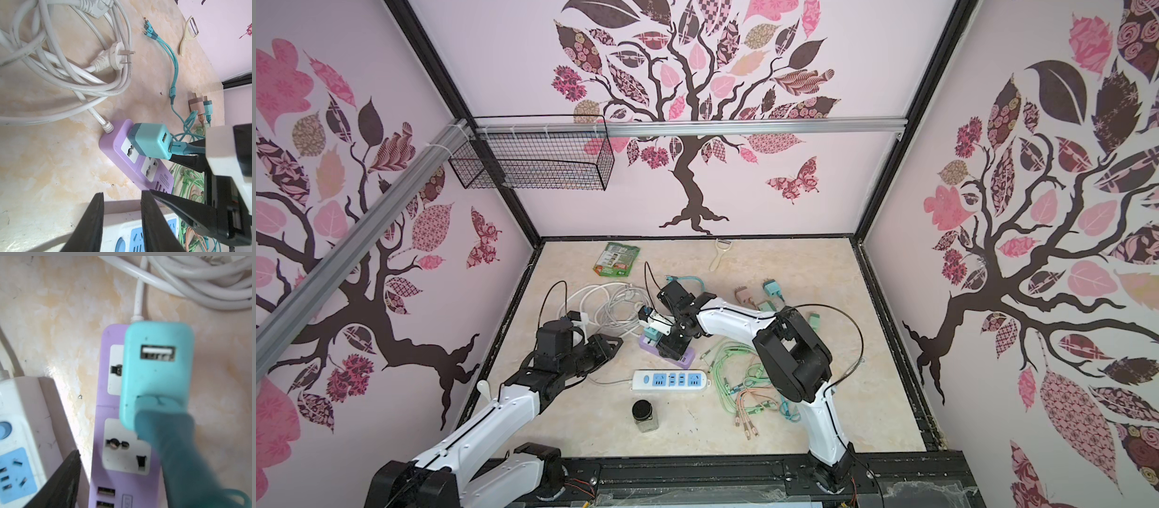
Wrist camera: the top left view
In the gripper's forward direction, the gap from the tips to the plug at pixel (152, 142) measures seventy millimetres.
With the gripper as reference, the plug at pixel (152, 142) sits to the right.
